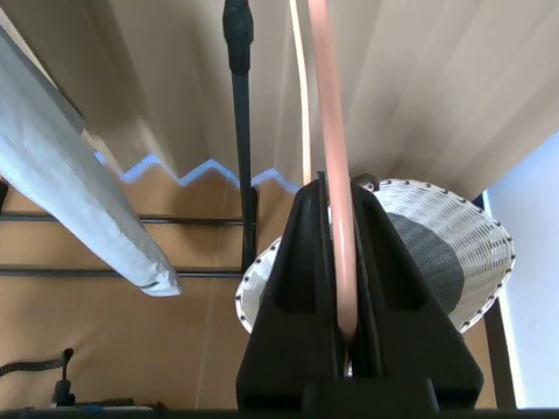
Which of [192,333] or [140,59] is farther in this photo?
[192,333]

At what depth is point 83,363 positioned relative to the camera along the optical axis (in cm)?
96.4

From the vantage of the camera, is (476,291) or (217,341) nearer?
(476,291)

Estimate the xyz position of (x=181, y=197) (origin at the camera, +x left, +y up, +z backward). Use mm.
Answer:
(297, 36, -1179)

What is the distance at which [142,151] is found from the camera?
3.868 ft

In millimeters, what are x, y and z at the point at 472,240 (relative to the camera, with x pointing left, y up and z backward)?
(-414, -67, -784)

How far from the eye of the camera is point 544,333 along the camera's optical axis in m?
0.882

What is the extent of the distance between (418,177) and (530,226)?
0.346 meters

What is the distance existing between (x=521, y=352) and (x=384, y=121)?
28.07 inches

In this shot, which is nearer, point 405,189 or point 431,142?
point 405,189

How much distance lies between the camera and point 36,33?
70.7cm

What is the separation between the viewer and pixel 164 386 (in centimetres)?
96.3

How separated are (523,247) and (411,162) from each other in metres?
0.378

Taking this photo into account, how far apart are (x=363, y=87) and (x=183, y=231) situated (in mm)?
645

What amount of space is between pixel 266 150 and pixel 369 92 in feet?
1.231

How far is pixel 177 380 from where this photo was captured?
97.0 centimetres

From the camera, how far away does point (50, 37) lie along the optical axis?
2.393 ft

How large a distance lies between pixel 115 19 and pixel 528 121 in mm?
885

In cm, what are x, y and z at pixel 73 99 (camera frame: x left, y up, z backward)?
(45.6, 24.5, -87.2)

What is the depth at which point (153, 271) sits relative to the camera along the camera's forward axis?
673mm

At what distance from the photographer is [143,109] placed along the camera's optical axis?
0.911 meters
